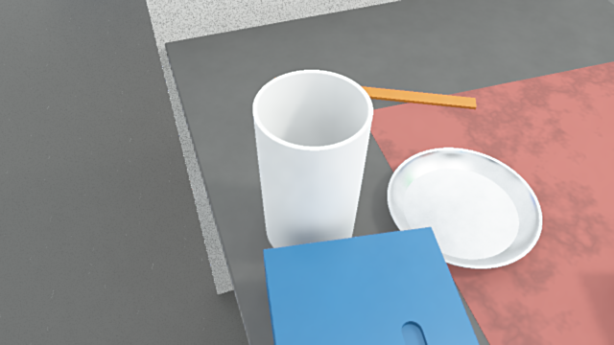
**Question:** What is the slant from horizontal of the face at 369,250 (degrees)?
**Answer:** 0

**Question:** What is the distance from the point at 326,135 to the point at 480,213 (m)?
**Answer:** 0.18

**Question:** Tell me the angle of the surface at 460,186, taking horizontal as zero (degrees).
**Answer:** 0

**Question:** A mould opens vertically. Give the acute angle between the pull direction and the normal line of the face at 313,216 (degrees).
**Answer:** 89

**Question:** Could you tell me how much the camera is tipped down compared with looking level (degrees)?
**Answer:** 48

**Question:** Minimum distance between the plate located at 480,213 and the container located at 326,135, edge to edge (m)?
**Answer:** 0.04

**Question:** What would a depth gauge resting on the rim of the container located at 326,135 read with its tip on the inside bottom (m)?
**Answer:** 0.15

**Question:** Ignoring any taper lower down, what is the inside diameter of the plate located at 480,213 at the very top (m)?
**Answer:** 0.15

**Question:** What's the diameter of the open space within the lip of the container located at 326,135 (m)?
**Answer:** 0.09

